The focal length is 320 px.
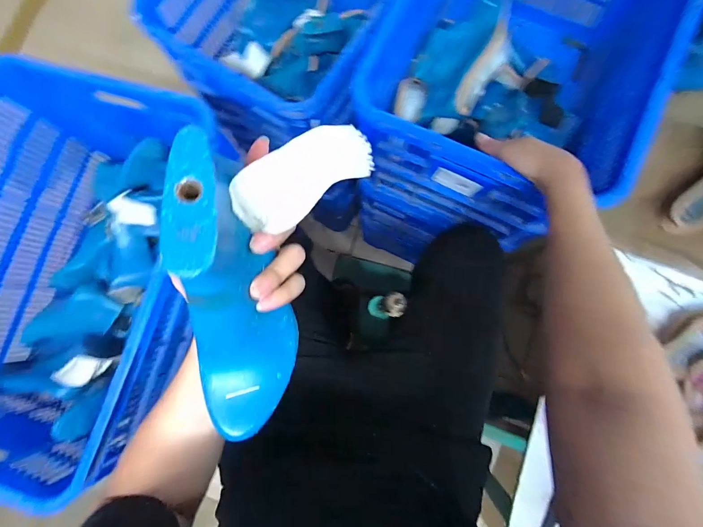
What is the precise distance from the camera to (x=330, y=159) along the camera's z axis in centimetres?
20.5

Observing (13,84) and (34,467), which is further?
(13,84)

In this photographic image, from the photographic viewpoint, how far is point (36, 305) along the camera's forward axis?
2.285 ft

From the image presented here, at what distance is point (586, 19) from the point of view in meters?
0.725

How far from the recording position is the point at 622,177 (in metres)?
0.445

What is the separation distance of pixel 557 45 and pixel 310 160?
0.926 m

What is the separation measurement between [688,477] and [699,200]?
0.486 m

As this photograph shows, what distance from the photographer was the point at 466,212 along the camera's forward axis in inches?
25.83

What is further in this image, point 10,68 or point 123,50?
point 123,50

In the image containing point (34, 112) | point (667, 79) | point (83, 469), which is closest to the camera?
point (83, 469)

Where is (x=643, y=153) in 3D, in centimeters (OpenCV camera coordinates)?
(40.8, -15.4, 44.3)

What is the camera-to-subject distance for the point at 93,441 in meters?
0.416

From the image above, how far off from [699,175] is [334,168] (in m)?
0.685

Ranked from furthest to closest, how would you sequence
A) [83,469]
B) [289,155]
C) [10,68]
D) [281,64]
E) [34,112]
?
[281,64], [34,112], [10,68], [83,469], [289,155]

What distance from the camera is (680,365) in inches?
18.97

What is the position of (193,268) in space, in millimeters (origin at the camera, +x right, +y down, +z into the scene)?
(-92, 3, 184)

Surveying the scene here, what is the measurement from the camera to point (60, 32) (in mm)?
1801

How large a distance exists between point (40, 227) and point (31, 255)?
0.200 ft

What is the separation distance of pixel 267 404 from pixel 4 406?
2.165 feet

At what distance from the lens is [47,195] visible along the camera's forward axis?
2.181ft

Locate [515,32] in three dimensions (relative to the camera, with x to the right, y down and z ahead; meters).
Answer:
(0.435, -0.612, 0.840)

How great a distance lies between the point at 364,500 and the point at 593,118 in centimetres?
78.2

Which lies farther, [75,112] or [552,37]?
[552,37]
